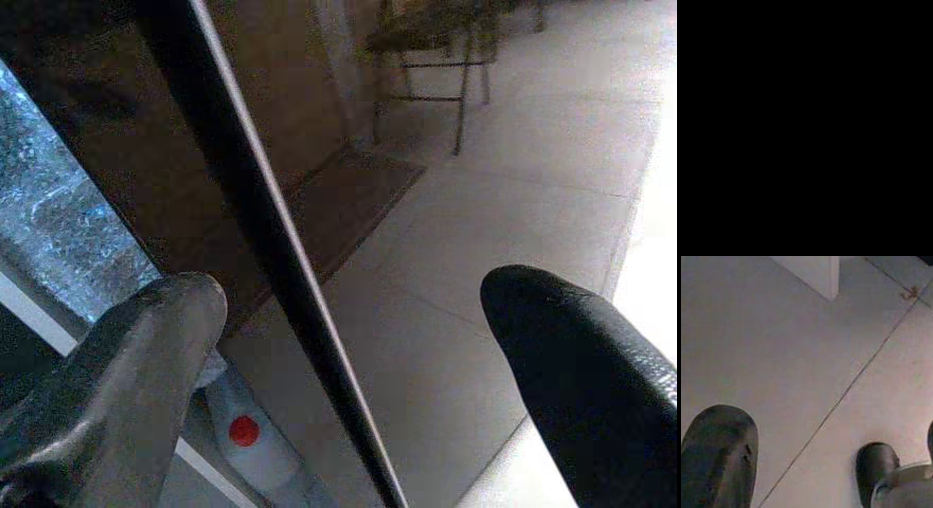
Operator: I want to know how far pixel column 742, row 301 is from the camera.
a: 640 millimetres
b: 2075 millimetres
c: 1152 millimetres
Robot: a
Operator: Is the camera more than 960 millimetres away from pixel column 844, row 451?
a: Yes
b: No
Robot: b
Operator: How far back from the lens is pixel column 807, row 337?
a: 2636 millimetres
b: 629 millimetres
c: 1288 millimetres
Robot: b
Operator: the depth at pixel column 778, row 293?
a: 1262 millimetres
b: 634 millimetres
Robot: b
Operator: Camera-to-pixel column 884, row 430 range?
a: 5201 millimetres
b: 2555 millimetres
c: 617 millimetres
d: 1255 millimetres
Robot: c
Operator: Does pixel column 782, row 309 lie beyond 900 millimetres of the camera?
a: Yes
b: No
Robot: b
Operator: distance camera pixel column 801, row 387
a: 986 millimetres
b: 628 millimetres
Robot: b
